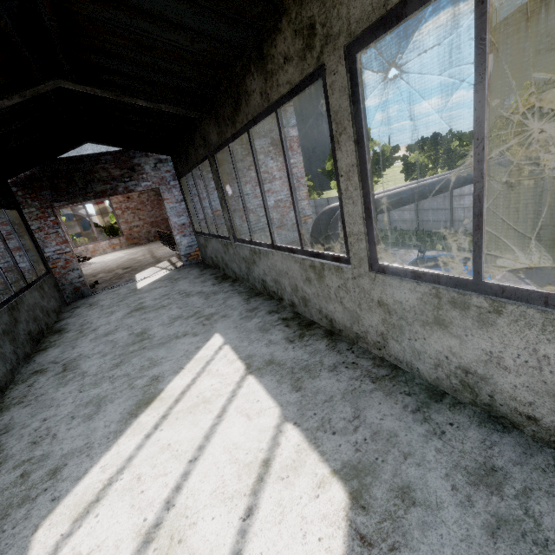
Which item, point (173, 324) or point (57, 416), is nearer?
point (57, 416)

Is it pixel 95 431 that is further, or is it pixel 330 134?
pixel 95 431

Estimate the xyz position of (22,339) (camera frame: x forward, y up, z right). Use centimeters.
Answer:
(412, -92, -378)

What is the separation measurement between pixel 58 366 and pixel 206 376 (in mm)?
2365

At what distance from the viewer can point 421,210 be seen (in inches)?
919

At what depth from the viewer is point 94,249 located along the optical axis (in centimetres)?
1551

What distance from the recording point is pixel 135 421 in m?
2.35

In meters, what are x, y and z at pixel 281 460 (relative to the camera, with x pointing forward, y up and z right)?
(1.74, -1.15, 0.02)

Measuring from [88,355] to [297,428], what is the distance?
3.28 meters

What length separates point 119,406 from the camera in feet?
8.50

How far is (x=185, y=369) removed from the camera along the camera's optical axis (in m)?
2.93

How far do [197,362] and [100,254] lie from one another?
15.8 metres

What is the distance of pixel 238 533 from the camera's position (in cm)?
141

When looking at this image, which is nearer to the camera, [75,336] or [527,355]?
[527,355]

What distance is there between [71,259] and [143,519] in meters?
6.86

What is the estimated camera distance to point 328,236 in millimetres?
7922

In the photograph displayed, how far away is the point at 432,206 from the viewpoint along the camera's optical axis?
22469mm

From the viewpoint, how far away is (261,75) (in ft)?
8.64

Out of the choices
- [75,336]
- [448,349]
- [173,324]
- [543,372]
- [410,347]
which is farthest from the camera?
[75,336]

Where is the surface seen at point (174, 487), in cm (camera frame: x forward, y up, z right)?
(172, -130, -64)

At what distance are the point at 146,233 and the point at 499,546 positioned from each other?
18148 millimetres

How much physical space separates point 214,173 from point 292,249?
7.81 ft

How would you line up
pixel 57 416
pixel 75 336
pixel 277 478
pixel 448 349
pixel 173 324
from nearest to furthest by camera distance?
pixel 277 478 → pixel 448 349 → pixel 57 416 → pixel 173 324 → pixel 75 336
